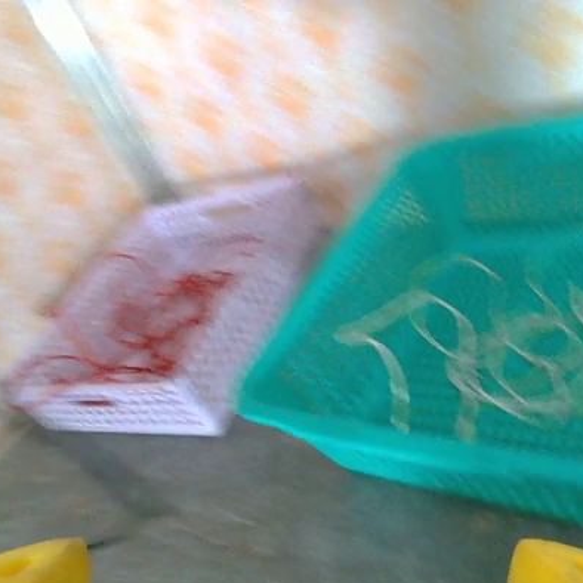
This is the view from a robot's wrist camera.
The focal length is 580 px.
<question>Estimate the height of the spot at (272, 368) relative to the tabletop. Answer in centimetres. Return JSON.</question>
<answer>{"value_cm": 9.7}</answer>
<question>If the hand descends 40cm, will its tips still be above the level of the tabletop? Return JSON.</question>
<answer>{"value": false}</answer>
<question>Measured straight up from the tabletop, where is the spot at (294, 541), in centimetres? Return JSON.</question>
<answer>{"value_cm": 0.0}</answer>
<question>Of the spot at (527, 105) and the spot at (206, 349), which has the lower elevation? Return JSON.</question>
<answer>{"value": "spot at (206, 349)"}</answer>
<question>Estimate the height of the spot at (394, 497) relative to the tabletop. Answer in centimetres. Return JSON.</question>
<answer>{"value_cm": 0.0}</answer>
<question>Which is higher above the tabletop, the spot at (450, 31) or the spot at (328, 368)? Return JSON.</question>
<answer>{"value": "spot at (450, 31)"}</answer>
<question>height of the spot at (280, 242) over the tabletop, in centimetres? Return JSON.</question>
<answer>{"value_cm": 5.9}</answer>
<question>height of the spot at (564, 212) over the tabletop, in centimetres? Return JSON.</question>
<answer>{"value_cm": 2.2}</answer>
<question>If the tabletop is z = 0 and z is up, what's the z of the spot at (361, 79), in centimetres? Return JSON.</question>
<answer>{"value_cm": 15.6}</answer>
